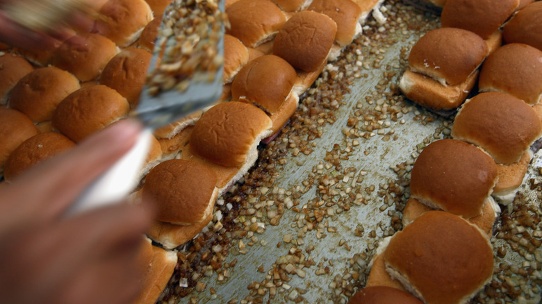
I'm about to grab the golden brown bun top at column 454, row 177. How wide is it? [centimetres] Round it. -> Around 6 centimetres
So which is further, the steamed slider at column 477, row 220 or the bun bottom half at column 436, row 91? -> The bun bottom half
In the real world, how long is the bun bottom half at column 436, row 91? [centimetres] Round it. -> Around 6 centimetres
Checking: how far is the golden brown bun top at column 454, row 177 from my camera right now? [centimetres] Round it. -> Around 31 centimetres
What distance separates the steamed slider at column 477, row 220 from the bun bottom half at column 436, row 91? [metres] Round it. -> Around 0.11 metres
